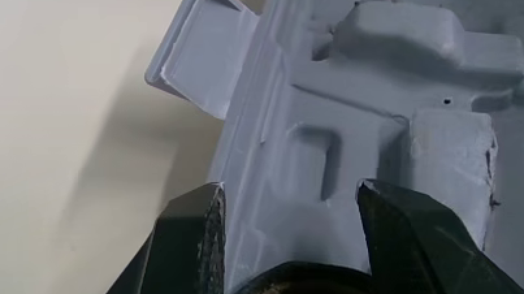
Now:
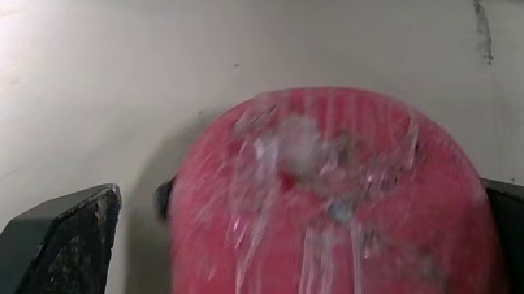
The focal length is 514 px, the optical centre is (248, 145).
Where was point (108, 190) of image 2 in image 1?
on the gripper
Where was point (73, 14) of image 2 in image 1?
out of view
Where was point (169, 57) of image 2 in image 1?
out of view
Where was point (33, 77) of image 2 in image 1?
out of view
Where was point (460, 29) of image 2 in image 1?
out of view
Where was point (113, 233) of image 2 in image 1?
on the gripper
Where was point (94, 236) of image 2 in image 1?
on the gripper
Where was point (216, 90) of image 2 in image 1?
out of view
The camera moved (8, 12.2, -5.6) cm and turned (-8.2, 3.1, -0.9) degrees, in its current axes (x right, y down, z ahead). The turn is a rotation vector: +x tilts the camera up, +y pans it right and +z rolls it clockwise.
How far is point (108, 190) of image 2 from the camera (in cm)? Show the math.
Match in image 1: it moves with the camera, so can't triangulate
Depth by eye ≈ 9.5 cm
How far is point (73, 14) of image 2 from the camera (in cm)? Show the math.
Match in image 1: out of view, so can't triangulate
Depth by eye ≈ 13.2 cm
